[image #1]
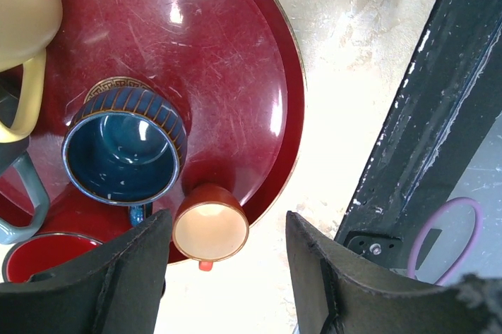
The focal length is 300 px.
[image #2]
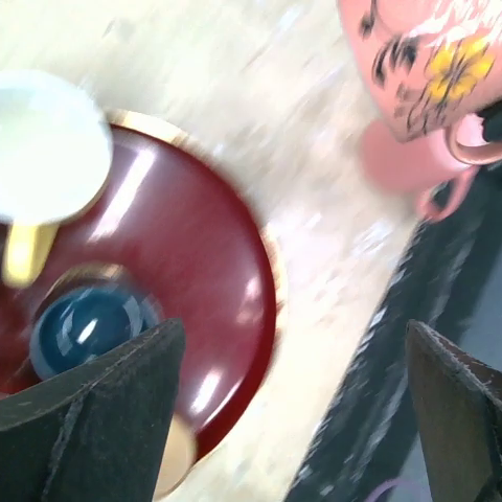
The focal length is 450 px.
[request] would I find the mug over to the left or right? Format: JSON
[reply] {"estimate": "left"}
